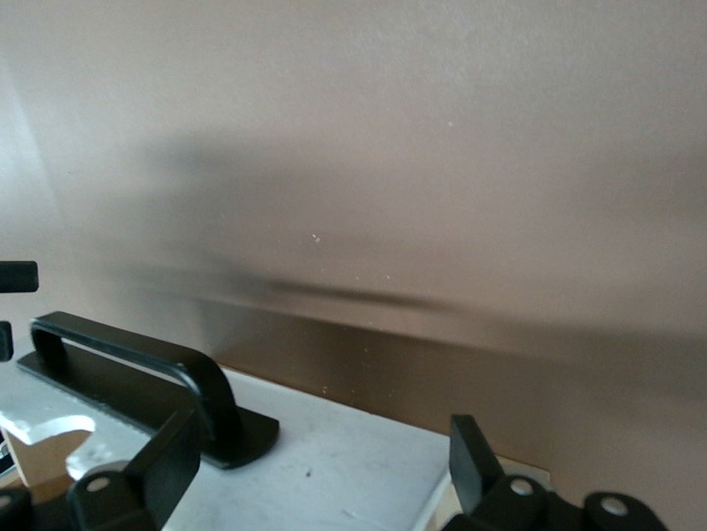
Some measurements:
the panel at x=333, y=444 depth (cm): 16.6
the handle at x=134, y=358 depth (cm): 18.6
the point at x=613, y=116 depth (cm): 18.3
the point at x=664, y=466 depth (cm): 22.4
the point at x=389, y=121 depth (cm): 24.1
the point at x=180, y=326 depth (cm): 45.1
